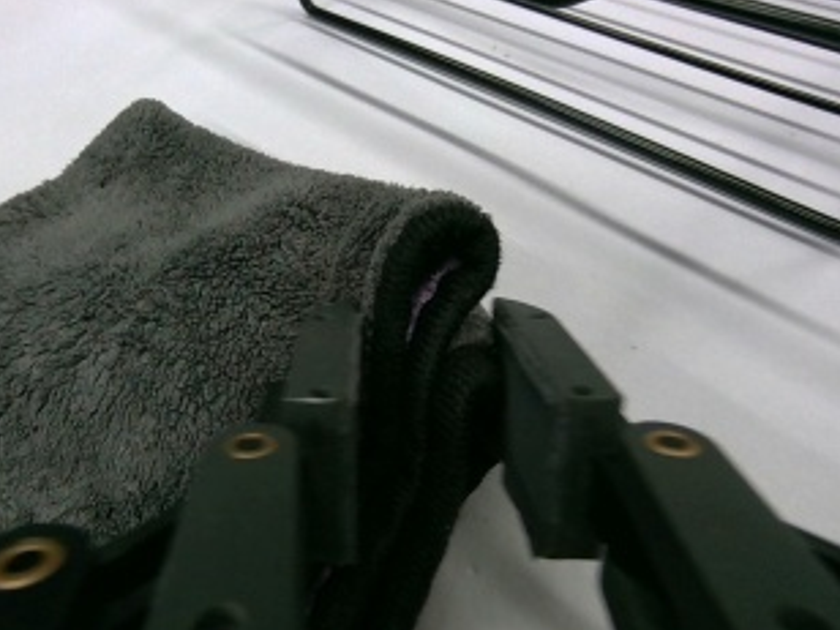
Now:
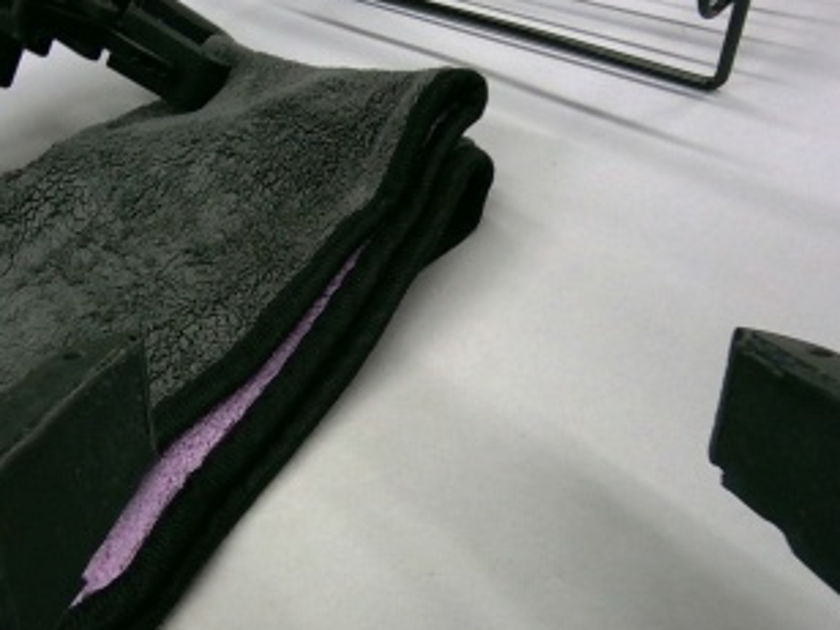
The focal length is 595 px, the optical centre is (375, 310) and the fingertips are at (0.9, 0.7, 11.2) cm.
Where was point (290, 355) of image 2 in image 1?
out of view
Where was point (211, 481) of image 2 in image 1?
out of view
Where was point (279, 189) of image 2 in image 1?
[222, 412]
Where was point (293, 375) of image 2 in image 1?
out of view
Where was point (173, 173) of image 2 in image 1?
[52, 375]
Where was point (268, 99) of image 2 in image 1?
[202, 237]
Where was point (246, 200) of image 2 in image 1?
[172, 429]
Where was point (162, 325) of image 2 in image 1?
out of view
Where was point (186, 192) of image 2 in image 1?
[76, 410]
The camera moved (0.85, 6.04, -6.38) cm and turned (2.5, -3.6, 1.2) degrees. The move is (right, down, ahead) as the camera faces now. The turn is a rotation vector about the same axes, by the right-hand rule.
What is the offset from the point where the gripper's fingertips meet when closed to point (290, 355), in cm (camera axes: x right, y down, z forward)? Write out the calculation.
Match in image 1: out of view, so can't triangulate
Estimated depth ≈ 15.5 cm
Right of the camera = (x − centre x) × depth / focal length = (290 − 375) × 15.5 / 595 = -2.2 cm
Down from the camera = (y − centre y) × depth / focal length = (355 − 310) × 15.5 / 595 = 1.2 cm
From the fingertips = (right, down, depth) − fingertips = (-2.2, 1.2, 15.5) − (0.9, 0.7, 11.2) = (-3.1, 0.5, 4.3) cm
Would the fingertips close on that exact spot? no
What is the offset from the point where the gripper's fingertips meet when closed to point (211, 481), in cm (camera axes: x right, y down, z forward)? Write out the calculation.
Match in image 1: out of view, so can't triangulate
Estimated depth ≈ 14.3 cm
Right of the camera = (x − centre x) × depth / focal length = (211 − 375) × 14.3 / 595 = -3.9 cm
Down from the camera = (y − centre y) × depth / focal length = (481 − 310) × 14.3 / 595 = 4.1 cm
From the fingertips = (right, down, depth) − fingertips = (-3.9, 4.1, 14.3) − (0.9, 0.7, 11.2) = (-4.8, 3.4, 3.1) cm
Would the fingertips close on that exact spot? no
